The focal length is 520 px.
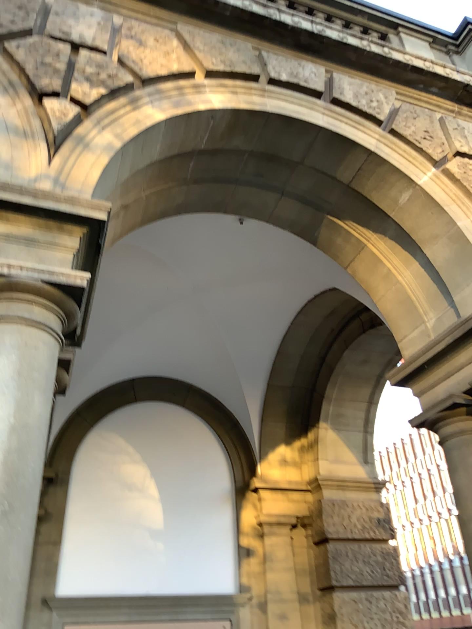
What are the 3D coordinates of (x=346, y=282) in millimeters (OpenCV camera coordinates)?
(1010, -232, 4723)

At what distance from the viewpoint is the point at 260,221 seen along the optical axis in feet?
14.9

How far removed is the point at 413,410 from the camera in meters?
3.81

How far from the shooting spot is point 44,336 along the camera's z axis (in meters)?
2.17

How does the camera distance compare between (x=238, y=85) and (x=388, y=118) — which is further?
(x=388, y=118)

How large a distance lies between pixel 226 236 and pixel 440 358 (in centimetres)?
209

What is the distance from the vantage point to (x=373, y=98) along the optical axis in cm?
396

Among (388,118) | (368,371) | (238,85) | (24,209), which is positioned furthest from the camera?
(368,371)

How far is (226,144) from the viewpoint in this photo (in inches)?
147

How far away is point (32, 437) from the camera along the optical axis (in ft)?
6.48

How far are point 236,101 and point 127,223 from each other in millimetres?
1203

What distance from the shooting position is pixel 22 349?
2.07 meters

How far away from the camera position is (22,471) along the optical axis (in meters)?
1.91

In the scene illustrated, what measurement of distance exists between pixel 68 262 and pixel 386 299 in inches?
107

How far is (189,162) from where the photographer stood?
378 centimetres

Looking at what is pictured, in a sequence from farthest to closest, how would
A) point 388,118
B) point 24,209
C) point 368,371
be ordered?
point 368,371, point 388,118, point 24,209

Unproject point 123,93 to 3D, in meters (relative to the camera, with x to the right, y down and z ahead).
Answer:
(-0.66, -1.26, 3.07)

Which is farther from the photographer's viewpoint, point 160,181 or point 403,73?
point 403,73

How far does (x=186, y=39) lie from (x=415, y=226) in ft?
6.83

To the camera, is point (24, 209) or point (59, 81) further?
point (59, 81)

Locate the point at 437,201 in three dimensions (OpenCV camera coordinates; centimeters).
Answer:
(143, -76, 369)

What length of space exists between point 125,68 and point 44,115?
71cm

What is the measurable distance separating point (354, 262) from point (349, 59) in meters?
1.61
